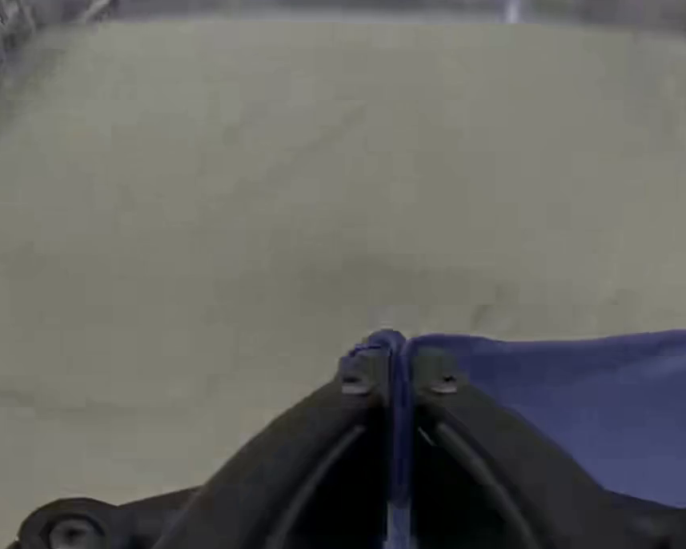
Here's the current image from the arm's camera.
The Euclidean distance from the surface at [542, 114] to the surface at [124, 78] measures 83.1 cm.
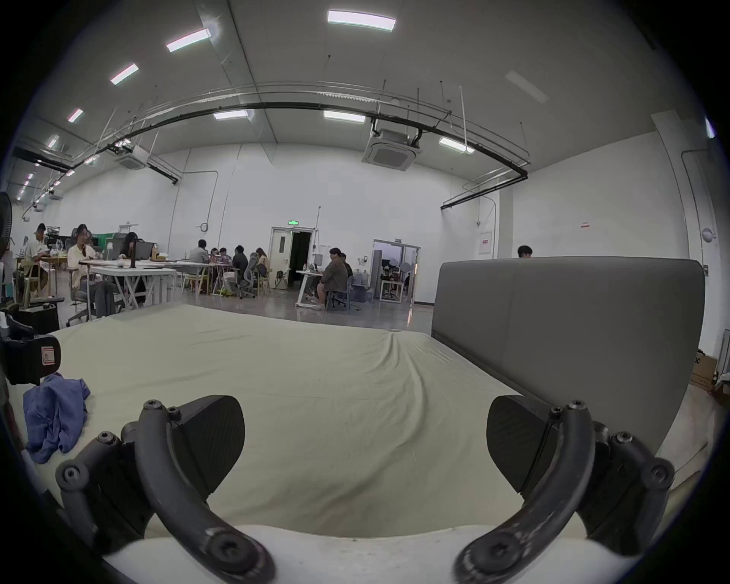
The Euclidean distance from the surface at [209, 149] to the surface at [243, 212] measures 342.6 cm.
